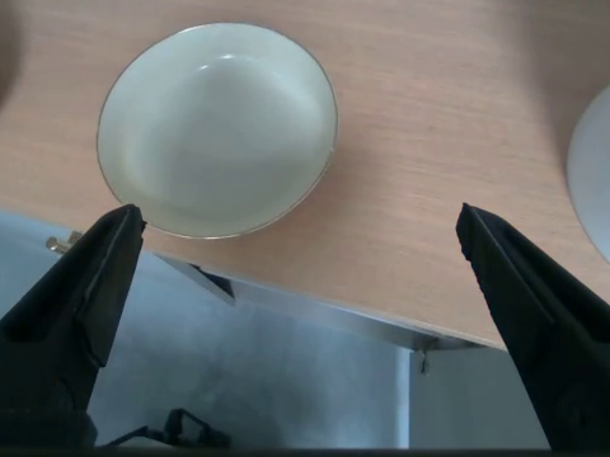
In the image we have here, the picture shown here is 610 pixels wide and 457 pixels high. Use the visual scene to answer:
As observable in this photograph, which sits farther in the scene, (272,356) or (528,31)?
(272,356)

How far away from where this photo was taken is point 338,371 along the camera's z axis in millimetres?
907

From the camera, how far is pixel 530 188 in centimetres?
24.6

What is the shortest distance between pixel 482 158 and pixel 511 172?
1.8 cm

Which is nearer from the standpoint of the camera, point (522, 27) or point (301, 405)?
point (522, 27)

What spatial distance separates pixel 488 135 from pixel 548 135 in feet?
0.111

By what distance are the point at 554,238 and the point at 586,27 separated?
0.436 feet

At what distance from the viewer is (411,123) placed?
0.249m

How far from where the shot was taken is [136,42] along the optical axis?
25.6 cm

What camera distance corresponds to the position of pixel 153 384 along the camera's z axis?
90.0 cm

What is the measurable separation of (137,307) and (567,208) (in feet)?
2.929

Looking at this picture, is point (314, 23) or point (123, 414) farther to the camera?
point (123, 414)

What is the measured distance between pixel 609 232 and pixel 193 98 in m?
0.242

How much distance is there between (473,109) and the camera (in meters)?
0.251

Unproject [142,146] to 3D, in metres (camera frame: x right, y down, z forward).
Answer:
(-0.096, -0.049, 0.240)

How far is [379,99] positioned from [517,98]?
80 millimetres

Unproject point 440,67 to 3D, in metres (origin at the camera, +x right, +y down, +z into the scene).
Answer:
(0.080, -0.096, 0.255)

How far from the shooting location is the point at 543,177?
0.811ft

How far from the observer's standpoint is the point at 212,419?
0.886m

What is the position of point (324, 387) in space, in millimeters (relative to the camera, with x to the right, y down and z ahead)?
(41, 344, 900)

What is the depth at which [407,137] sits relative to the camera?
0.815ft
